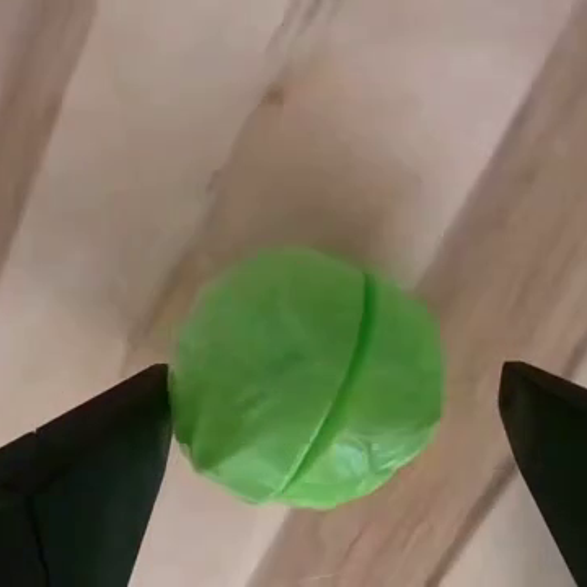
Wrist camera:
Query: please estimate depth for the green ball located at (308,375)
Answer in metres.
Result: Its depth is about 0.091 m.
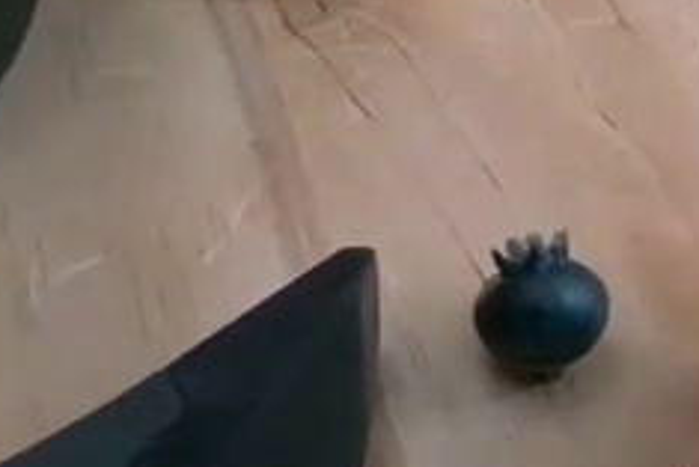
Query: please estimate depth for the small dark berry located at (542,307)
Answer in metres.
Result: Its depth is about 0.107 m.
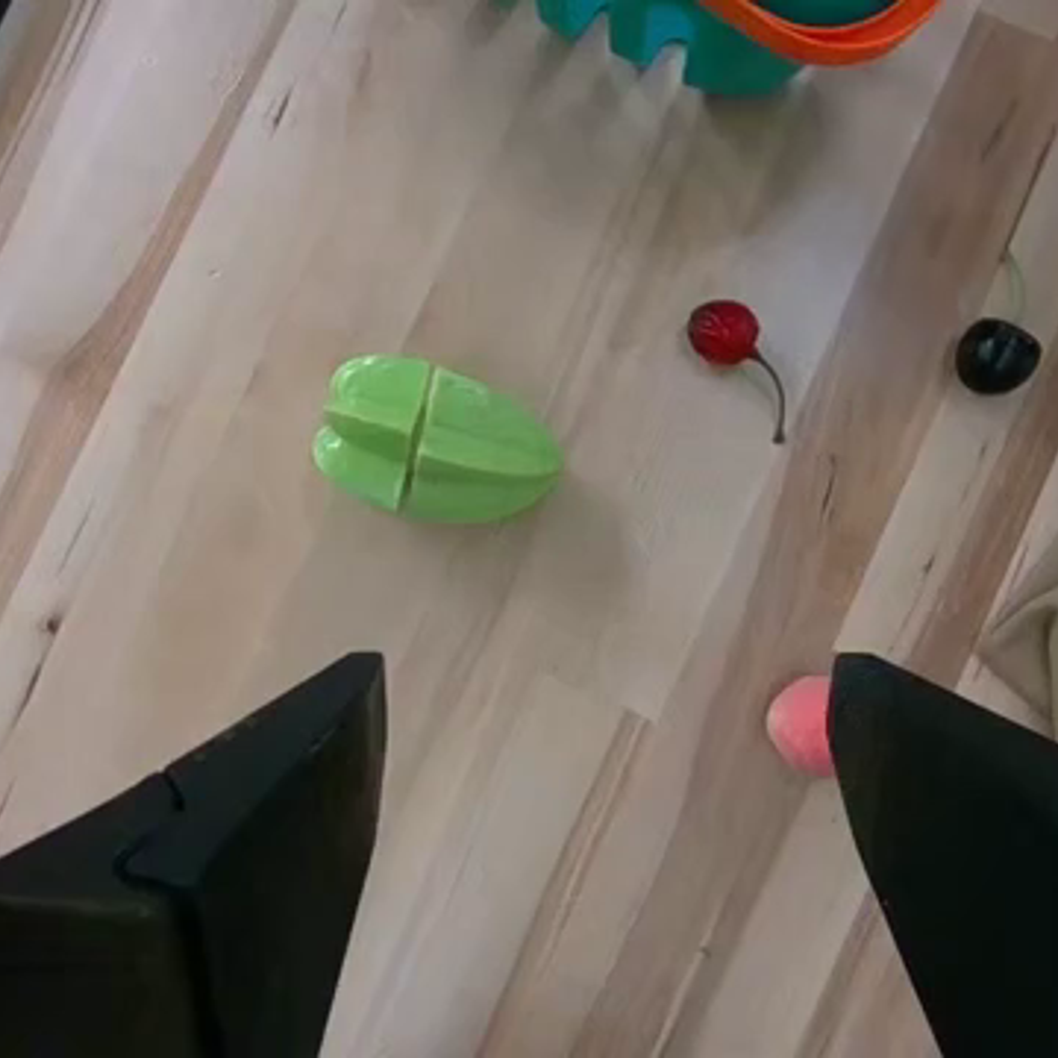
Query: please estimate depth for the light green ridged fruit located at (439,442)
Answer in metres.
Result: Its depth is about 0.290 m.
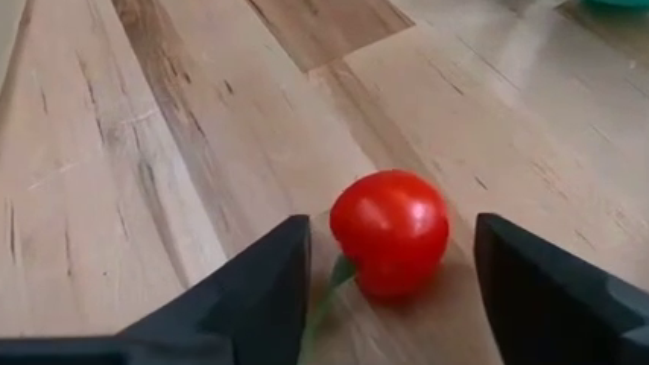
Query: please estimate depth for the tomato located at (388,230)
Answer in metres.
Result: Its depth is about 0.097 m.
